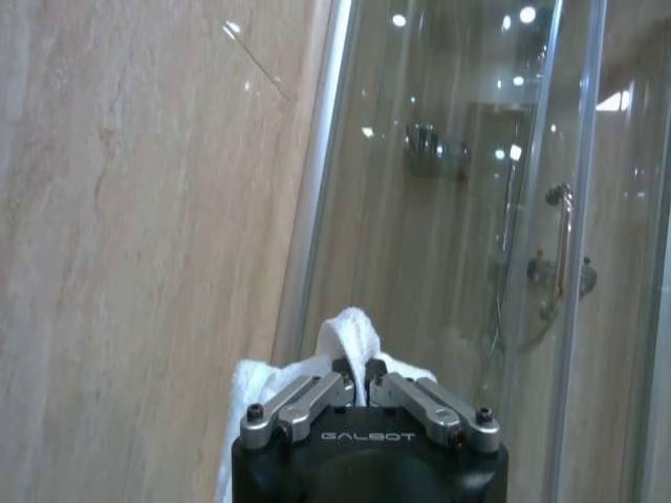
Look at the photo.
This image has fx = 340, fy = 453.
Q1. Depth estimate for the spot at pixel (294, 87), please. Answer in m.
A1. The spot at pixel (294, 87) sits about 0.531 meters away.

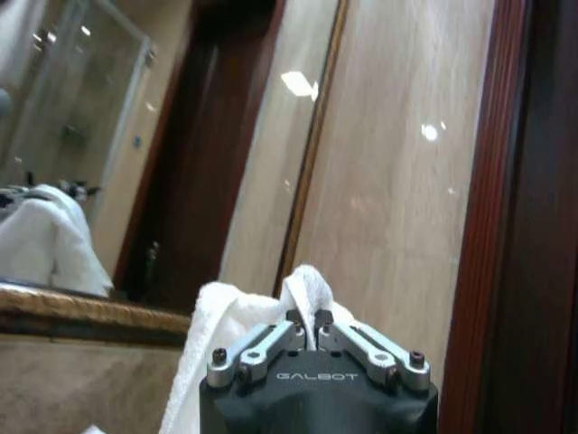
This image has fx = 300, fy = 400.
Q2. Depth estimate for the spot at pixel (405, 315), please. Answer in m.
A2. The spot at pixel (405, 315) sits about 0.631 meters away.

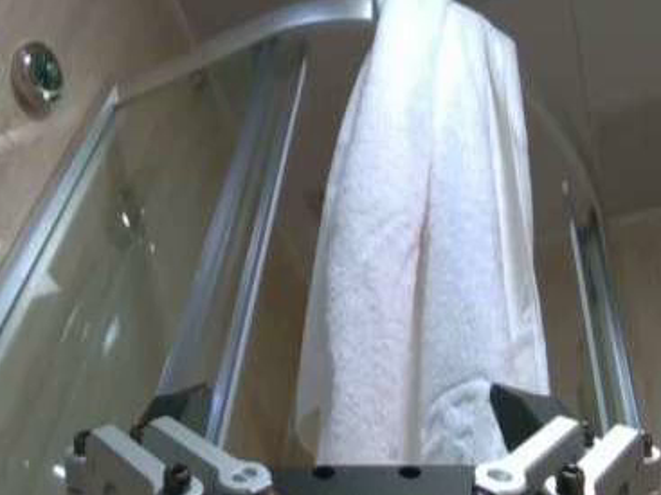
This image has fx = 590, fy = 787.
Q3. Depth estimate for the spot at pixel (22, 98), please. Answer in m.
A3. The spot at pixel (22, 98) sits about 0.981 meters away.

